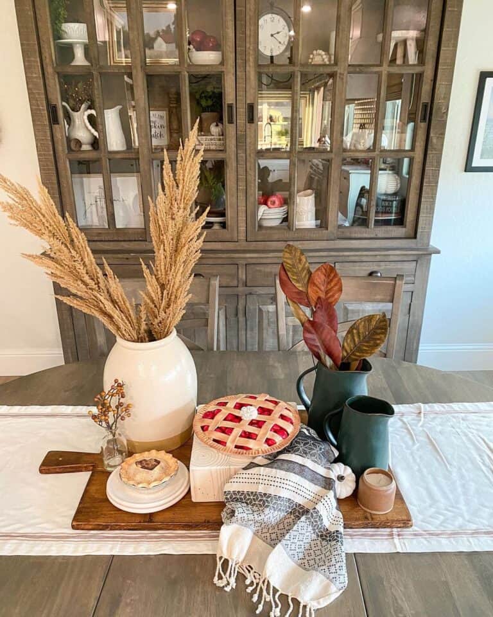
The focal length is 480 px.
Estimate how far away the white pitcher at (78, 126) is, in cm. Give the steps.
Opposite edges: (82, 104), (89, 150)
True size ≈ 21.4 cm
Apparent size = √((89 - 82)² + (150 - 104)²) = 47 px
Distance = focal length × true size / apparent size = 480 × 21.4 / 47 = 218.6 cm
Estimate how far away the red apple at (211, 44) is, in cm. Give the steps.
Opposite edges: (200, 44), (219, 44)
True size ≈ 8.2 cm
Apparent size = 219 - 200 = 19 px
Distance = focal length × true size / apparent size = 480 × 8.2 / 19 = 207.2 cm
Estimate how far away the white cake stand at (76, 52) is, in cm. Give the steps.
Opposite edges: (56, 42), (85, 42)
True size ≈ 12.6 cm
Apparent size = 85 - 56 = 29 px
Distance = focal length × true size / apparent size = 480 × 12.6 / 29 = 208.6 cm
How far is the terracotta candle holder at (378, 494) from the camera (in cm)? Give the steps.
Opposite edges: (376, 468), (376, 514)
True size ≈ 8.5 cm
Apparent size = 514 - 468 = 46 px
Distance = focal length × true size / apparent size = 480 × 8.5 / 46 = 88.7 cm
